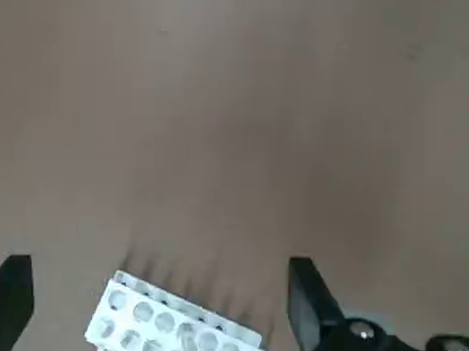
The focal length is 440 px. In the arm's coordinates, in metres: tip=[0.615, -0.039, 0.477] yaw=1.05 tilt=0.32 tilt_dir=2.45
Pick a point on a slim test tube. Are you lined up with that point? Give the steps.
Slim test tube: pixel (188, 341)
Spot straight below the gripper: (167, 220)
Offset right in the image: about 0.026 m
Offset up in the image: about -0.135 m
Image right, in the arm's axes = (cos(yaw), sin(yaw)) = (cos(1.05), sin(1.05)) = (0.498, 0.867)
Image up, in the arm's axes = (-sin(yaw), cos(yaw)) = (-0.867, 0.498)
Move = offset right * image right + offset up * image up = 0.026 * (0.498, 0.867) + (-0.135) * (-0.867, 0.498) = (0.130, -0.045) m
Goal = tip + move = (0.615, -0.039) + (0.130, -0.045) = (0.745, -0.084) m
Distance to move = sqrt(0.130^2 + (-0.045)^2) = 0.138 m
Lined up (within 0.02 m)? 0.138 >= 0.02, so no
